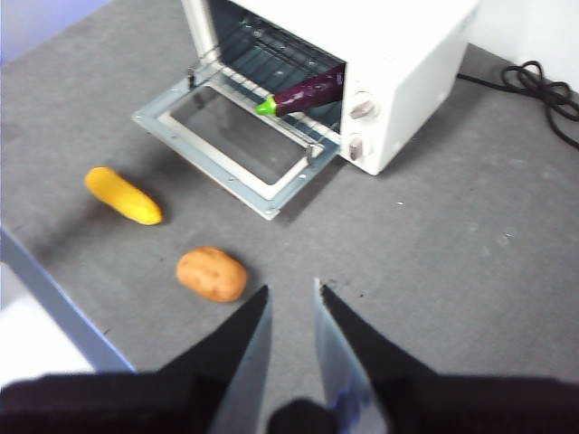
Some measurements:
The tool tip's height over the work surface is 393 millimetres.
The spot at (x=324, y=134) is 46 millimetres above the work surface.
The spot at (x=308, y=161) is 43 millimetres above the work surface.
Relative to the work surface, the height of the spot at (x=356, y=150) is 76 millimetres.
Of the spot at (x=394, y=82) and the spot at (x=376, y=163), the spot at (x=376, y=163) is lower.
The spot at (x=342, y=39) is 206 millimetres above the work surface.
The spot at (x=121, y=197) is 35 millimetres above the work surface.
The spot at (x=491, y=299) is 0 millimetres above the work surface.
